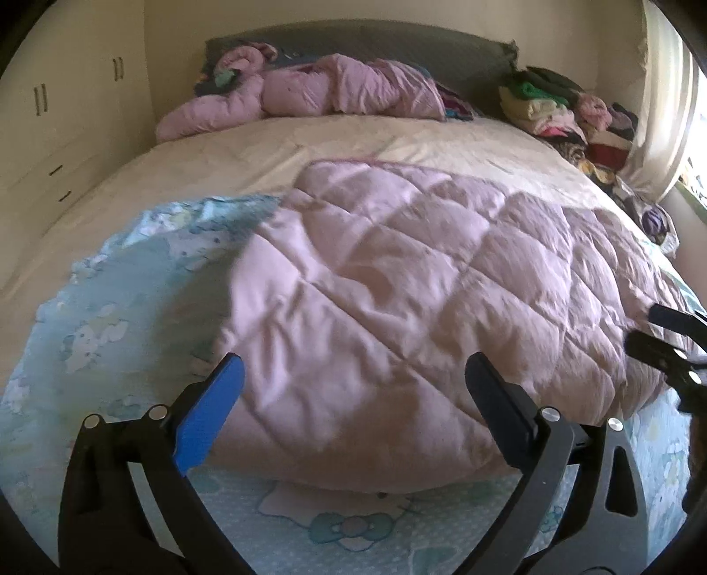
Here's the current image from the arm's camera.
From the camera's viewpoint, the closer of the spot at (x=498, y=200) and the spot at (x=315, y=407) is the spot at (x=315, y=407).
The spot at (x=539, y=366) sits 11.6 centimeters from the camera.
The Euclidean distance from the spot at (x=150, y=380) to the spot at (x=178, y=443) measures 19.1 centimeters.
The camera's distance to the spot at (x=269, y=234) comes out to 18.2 centimeters.
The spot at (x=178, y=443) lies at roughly 5.2 centimeters from the camera.
